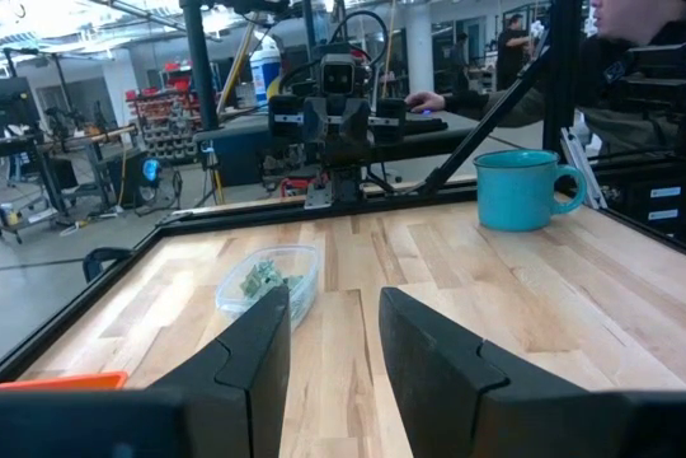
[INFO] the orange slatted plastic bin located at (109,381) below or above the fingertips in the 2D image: Below
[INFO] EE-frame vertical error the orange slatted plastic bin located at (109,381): Down 14.3 centimeters
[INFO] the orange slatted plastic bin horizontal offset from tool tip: Left 14.5 centimeters
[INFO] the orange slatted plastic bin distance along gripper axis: 14.1 centimeters
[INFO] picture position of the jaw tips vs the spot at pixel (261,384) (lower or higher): Higher
